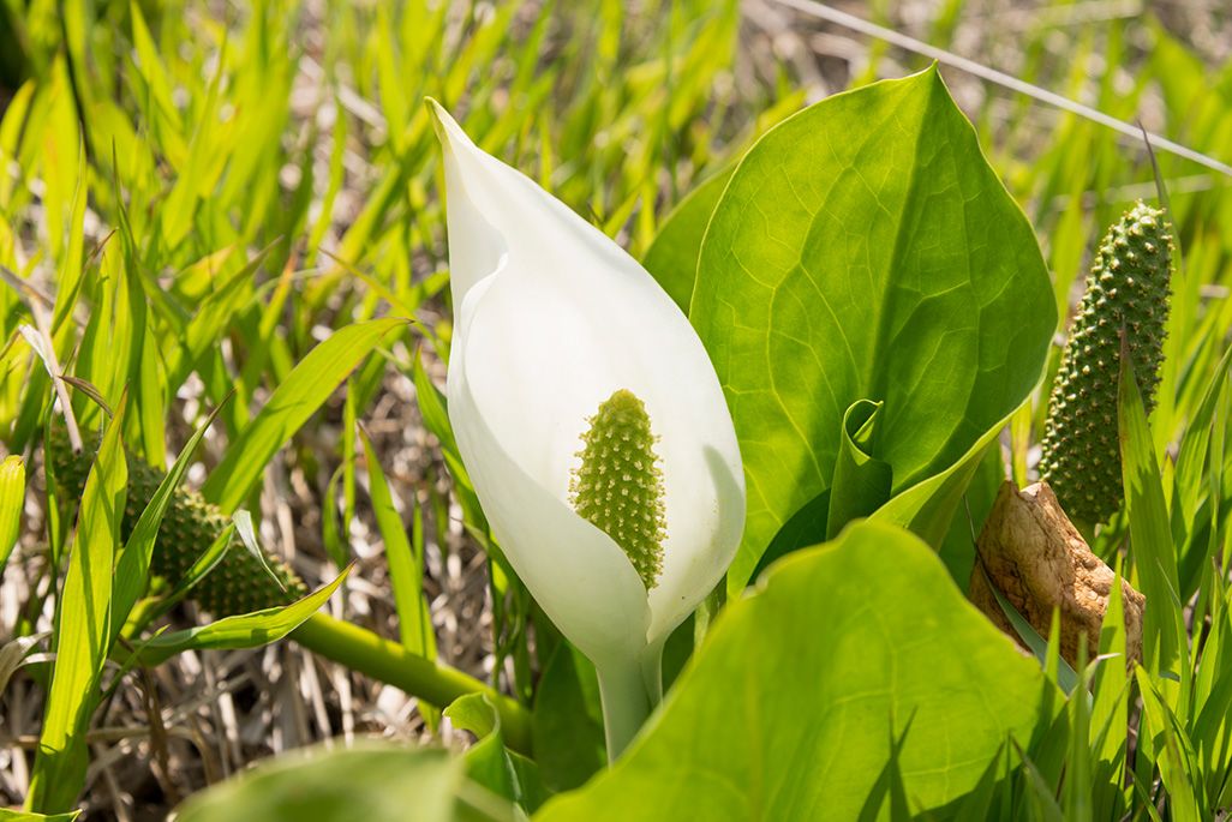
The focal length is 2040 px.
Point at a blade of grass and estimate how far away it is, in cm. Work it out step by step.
Location: (82, 628)
Edges: (48, 813), (123, 399)
Size in pixels = √((123 - 48)² + (813 - 399)²) = 421 px
True size ≈ 7.8 cm
Depth = focal length · true size / size in pixels = 2040 · 7.8 / 421 = 37.8 cm
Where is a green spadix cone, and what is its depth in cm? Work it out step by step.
Location: (1099, 361)
Edges: (1070, 515), (1146, 204)
Size in pixels = √((1146 - 1070)² + (515 - 204)²) = 320 px
True size ≈ 6.3 cm
Depth = focal length · true size / size in pixels = 2040 · 6.3 / 320 = 40.2 cm
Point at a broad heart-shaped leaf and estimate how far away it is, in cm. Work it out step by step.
Location: (867, 298)
Edges: (812, 541), (915, 77)
Size in pixels = √((915 - 812)² + (541 - 77)²) = 475 px
True size ≈ 9.3 cm
Depth = focal length · true size / size in pixels = 2040 · 9.3 / 475 = 39.9 cm
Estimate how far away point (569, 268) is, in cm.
36.9
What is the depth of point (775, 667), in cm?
30.2
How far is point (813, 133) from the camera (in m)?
0.390
